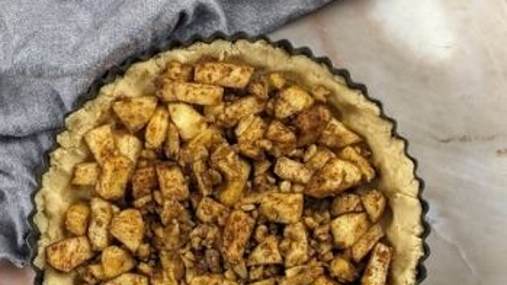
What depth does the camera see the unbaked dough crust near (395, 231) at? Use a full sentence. The camera sees the unbaked dough crust near (395, 231) at a depth of 109.7 cm.
